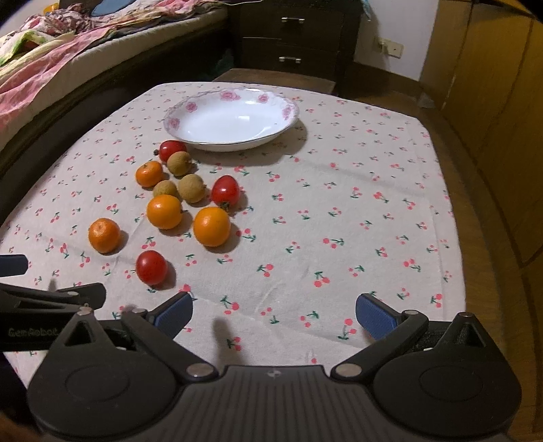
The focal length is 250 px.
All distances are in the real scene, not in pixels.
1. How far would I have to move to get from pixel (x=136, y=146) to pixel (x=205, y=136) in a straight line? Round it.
Approximately 11 centimeters.
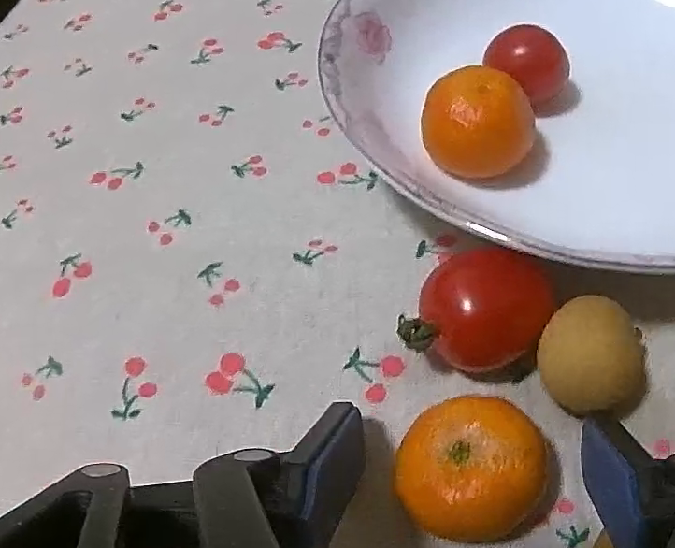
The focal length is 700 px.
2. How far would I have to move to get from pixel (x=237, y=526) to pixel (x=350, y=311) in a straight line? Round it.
Approximately 11 centimeters.
